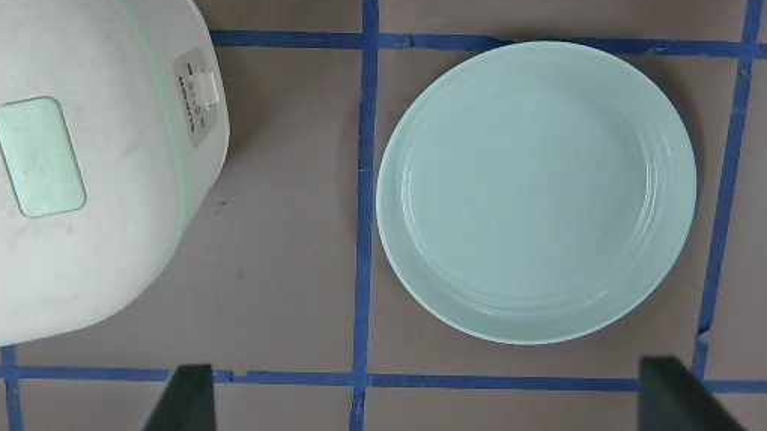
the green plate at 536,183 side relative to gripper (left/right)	Right.
